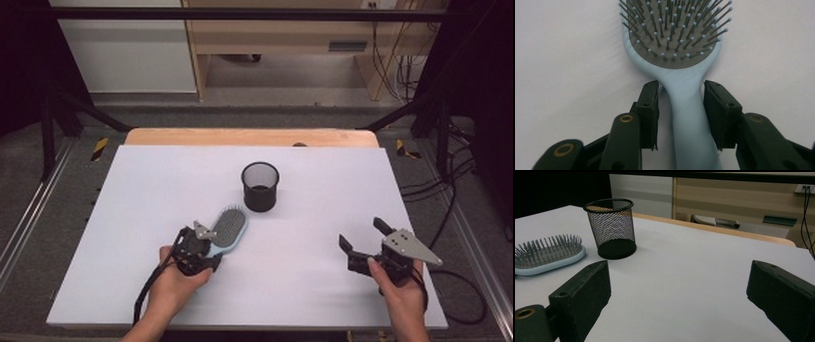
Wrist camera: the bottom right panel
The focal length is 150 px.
<question>What's the cup seen at column 610, row 228's width (m)? Tell me briefly.</question>
<answer>Approximately 0.074 meters.</answer>
<question>So how far is the cup seen at column 610, row 228 from the brush seen at column 548, row 257 (m)? Answer in a sentence.</question>
<answer>They're about 0.127 meters apart.</answer>
<question>What's the biggest dimension of the cup seen at column 610, row 228 (m)? Answer in a sentence.</question>
<answer>It measures roughly 0.126 meters.</answer>
<question>How far does the cup seen at column 610, row 228 lie from the point of view of this shot (m)? Answer in a sentence.</question>
<answer>It's 0.269 meters away.</answer>
<question>How far away does the brush seen at column 548, row 257 sit from the point where this was shot (m)? Answer in a sentence.</question>
<answer>Its depth is about 0.276 meters.</answer>
